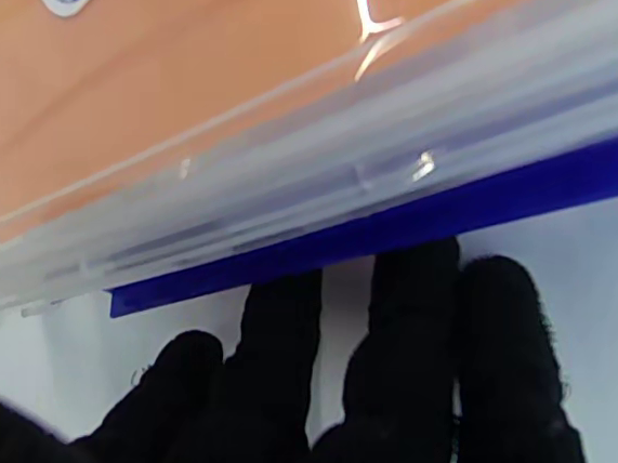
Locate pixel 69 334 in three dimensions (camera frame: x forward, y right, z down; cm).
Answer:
(22.6, -9.6, 4.2)

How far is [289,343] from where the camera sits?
11.4cm

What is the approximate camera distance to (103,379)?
217 millimetres

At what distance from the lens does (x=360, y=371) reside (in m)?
0.101

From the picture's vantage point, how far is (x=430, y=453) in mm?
90

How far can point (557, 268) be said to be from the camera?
14.6 centimetres

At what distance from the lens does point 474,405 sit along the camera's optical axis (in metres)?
0.102

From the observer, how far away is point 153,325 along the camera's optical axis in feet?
0.670

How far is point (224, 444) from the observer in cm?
9.1

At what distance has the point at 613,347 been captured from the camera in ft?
0.466
